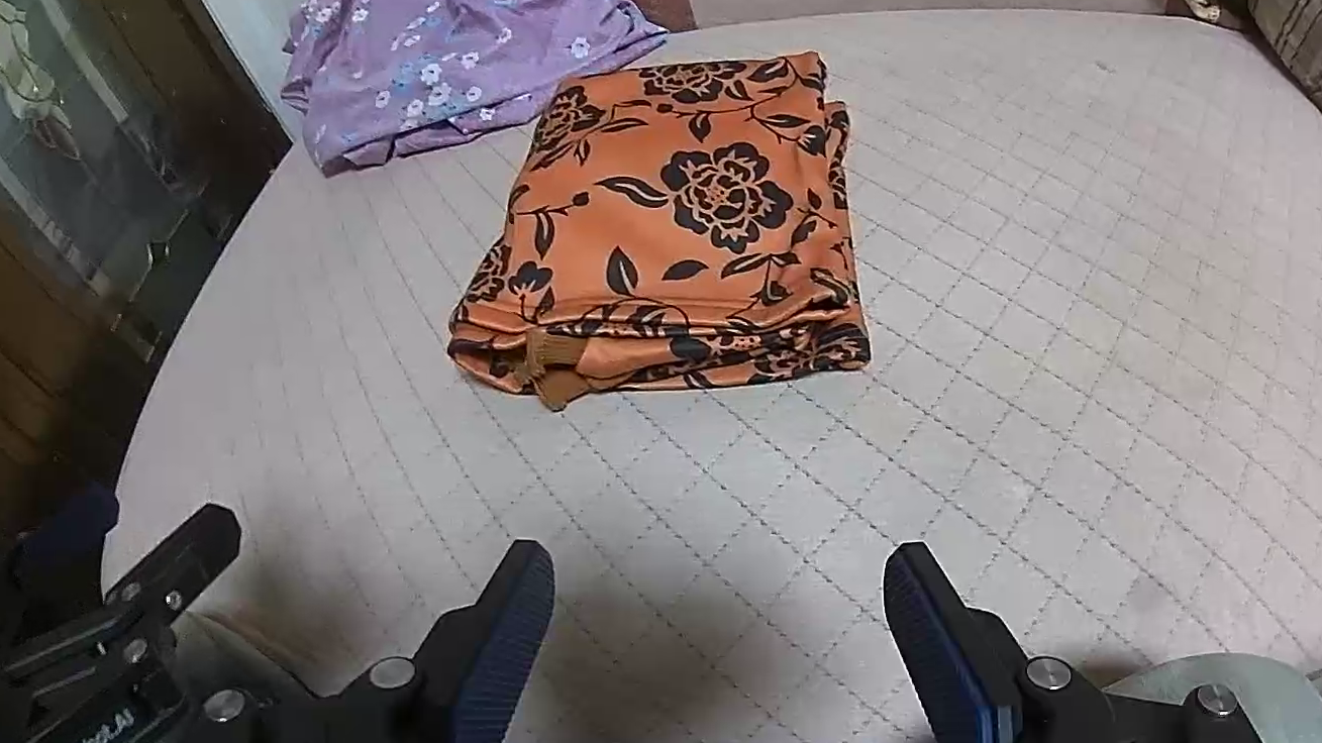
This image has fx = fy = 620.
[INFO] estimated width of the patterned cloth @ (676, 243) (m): 0.229
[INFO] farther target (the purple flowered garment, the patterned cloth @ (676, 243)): purple flowered garment
